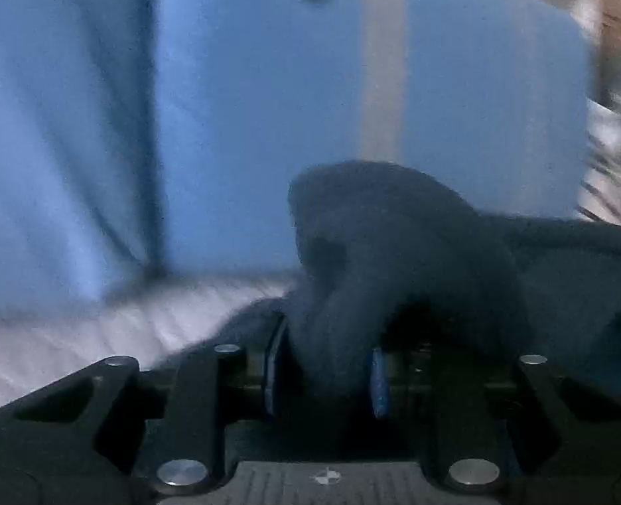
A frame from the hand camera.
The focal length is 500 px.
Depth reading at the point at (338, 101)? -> Roughly 379 mm from the viewpoint.
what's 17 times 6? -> It's 102
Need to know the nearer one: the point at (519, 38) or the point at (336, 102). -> The point at (336, 102) is closest.
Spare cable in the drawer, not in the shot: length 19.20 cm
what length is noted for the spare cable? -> The spare cable is noted as 19.20 cm long.
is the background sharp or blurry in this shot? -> It's blurry, with soft edges and little fine detail.
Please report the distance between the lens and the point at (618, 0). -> Somewhere near 686 mm.
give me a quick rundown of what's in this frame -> A black gripper at the bottom is up against a bunched dark blue-grey cloth on a pale quilted-looking surface, with blue padded-looking shapes behind it.
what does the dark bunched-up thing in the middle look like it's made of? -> It looks like soft fabric, possibly fleece.
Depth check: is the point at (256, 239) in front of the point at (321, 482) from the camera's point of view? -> No
